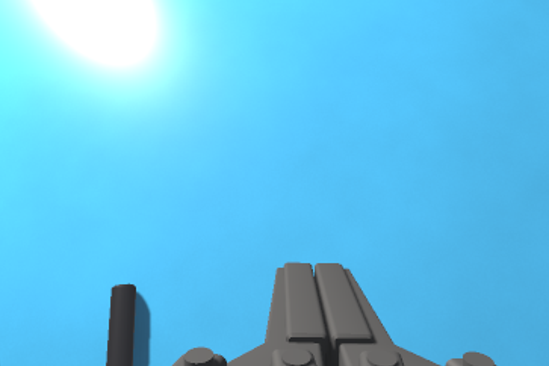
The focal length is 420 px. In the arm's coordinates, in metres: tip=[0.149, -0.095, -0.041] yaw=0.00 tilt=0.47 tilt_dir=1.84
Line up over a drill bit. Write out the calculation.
Drill bit: pixel (120, 354)
Going straight down, the gripper lands at: (319, 315)
Error right in the image ≈ -0.073 m
Error up in the image ≈ -0.014 m
Image right, in the arm's axes = (cos(yaw), sin(yaw)) = (cos(0.00), sin(0.00)) = (1.000, 0.000)
Image up, in the arm's axes = (-sin(yaw), cos(yaw)) = (0.000, 1.000)
Move = error right × image right + error up × image up = -0.073 × (1.000, 0.000) + (-0.014) × (0.000, 1.000) = (-0.073, -0.014) m
Target = tip + move = (0.149, -0.095) + (-0.073, -0.014) = (0.076, -0.109) m
Distance to move = √((-0.073)² + (-0.014)²) = 0.074 m
Lined up to begin with (within 0.02 m)? 0.074 ≥ 0.02, so no
